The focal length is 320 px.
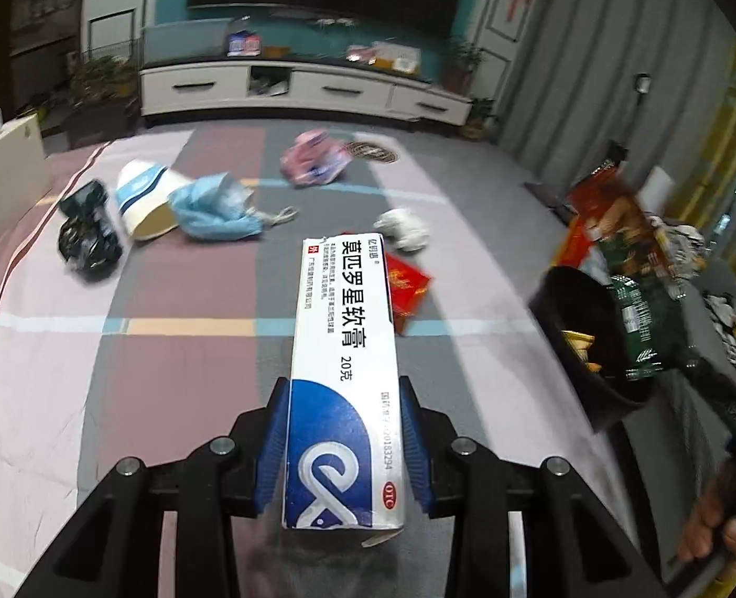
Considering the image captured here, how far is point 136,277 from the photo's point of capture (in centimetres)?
22.1

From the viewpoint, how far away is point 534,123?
197.7cm

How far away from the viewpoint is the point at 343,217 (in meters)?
0.341

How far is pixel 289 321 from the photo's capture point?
23.5 centimetres

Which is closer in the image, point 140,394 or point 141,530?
point 141,530

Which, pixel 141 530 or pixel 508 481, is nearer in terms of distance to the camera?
pixel 141 530

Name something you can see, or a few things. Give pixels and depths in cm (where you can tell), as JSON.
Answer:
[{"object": "striped table cover", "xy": [41, 367]}, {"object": "light blue mask", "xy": [213, 209], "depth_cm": 25.5}, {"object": "pink wrapper", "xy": [312, 160], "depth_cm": 35.2}, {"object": "red packet", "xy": [407, 287], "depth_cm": 25.8}, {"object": "crumpled white tissue", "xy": [405, 228], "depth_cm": 31.1}, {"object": "bin", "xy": [580, 346]}]

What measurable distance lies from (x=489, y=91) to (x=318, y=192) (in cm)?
249.9

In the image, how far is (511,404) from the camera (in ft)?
0.767

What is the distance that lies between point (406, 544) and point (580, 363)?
0.236 meters

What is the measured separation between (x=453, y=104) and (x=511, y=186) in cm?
68.6

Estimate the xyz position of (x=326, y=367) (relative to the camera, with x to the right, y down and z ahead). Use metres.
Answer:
(-0.015, 0.025, 0.115)

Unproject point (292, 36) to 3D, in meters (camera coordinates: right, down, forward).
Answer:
(-0.411, -1.588, 1.422)

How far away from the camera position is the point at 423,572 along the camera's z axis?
0.138 meters

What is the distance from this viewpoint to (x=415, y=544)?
0.150m

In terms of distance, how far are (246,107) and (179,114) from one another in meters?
0.393

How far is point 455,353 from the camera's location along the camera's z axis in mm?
254

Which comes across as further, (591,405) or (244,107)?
(244,107)
